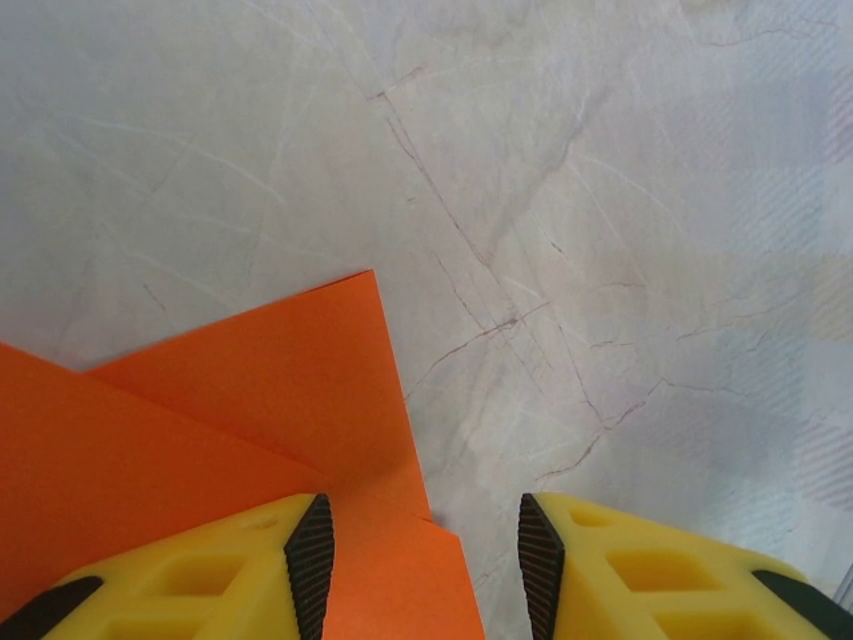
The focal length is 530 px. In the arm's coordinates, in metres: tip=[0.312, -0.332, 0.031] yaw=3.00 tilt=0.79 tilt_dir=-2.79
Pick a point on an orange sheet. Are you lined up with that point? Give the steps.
Orange sheet: pixel (253, 374)
Spot straight below the gripper: (378, 495)
Error right in the image ≈ -0.023 m
Error up in the image ≈ 0.028 m
Image right, in the arm's axes = (cos(yaw), sin(yaw)) = (cos(3.00), sin(3.00)) = (-0.990, 0.141)
Image up, in the arm's axes = (-sin(yaw), cos(yaw)) = (-0.141, -0.990)
Move = error right × image right + error up × image up = -0.023 × (-0.990, 0.141) + 0.028 × (-0.141, -0.990) = (0.019, -0.031) m
Target = tip + move = (0.312, -0.332) + (0.019, -0.031) = (0.331, -0.363) m
Length of the move = √(0.019² + (-0.031)²) = 0.036 m
Lined up (within 0.02 m)? 0.036 ≥ 0.02, so no
